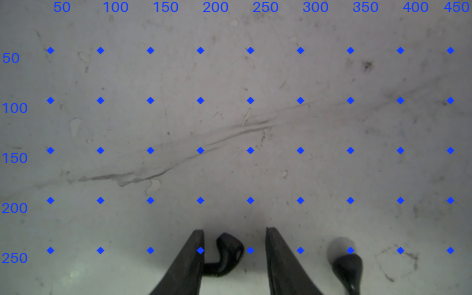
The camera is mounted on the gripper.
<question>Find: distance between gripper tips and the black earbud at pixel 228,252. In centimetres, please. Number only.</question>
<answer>1</answer>
